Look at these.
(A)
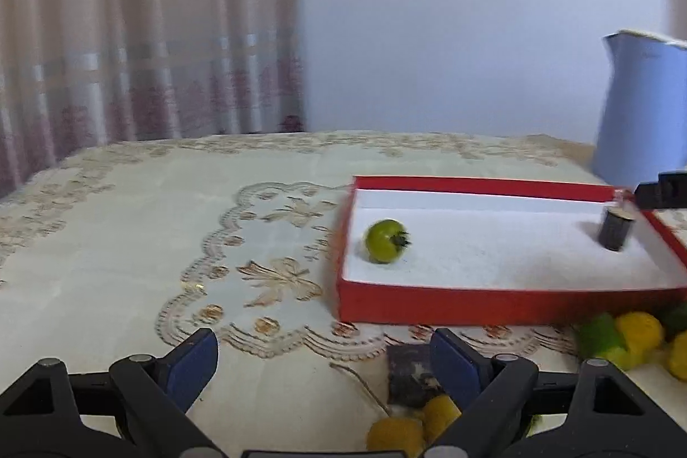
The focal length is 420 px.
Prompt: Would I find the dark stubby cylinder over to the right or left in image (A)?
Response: Right

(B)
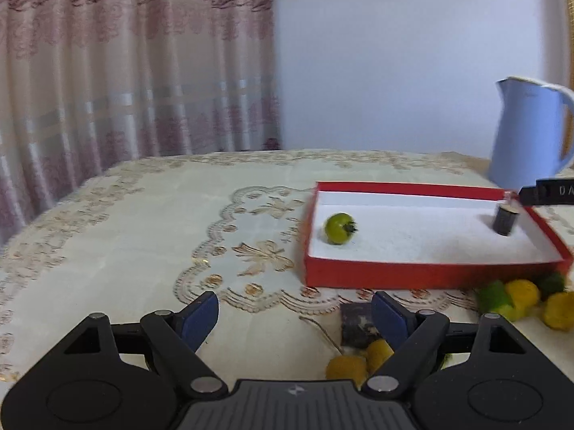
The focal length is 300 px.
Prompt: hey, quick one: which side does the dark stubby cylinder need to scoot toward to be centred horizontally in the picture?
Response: Left

